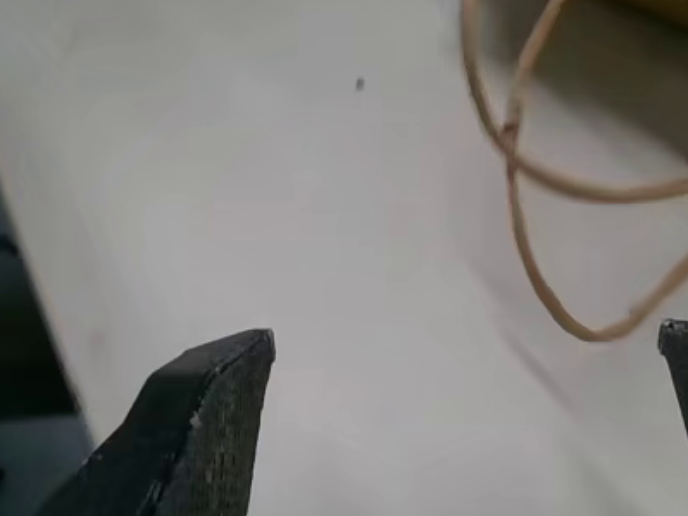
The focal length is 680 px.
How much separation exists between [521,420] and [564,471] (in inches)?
0.69

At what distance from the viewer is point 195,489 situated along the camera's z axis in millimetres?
70

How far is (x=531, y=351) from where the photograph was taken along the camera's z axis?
7.08 inches

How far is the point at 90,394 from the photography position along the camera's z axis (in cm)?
18.9

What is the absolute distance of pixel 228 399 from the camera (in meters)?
0.083

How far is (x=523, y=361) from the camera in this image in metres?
0.178

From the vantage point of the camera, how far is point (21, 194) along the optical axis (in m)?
0.231

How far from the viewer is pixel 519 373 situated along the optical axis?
176mm

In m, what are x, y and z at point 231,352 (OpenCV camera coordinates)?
(-0.014, 0.012, 0.089)

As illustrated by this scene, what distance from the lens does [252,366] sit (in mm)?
95

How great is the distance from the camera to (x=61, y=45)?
26.7 centimetres

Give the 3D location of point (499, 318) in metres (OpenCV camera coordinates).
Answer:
(0.044, 0.017, 0.187)

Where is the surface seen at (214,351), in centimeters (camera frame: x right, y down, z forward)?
(-1.7, 1.2, 9.1)
